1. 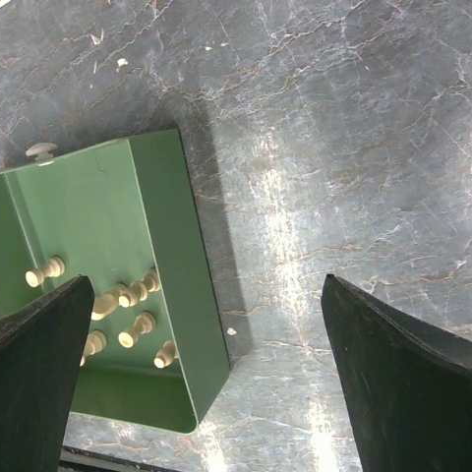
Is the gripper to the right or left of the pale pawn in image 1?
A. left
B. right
B.
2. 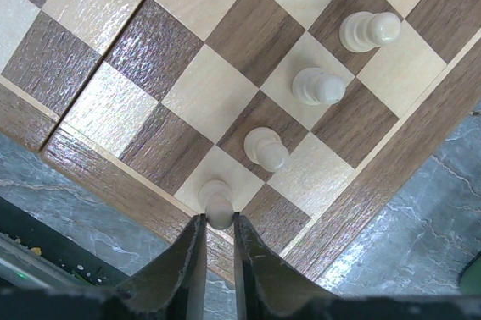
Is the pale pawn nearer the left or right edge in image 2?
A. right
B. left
A.
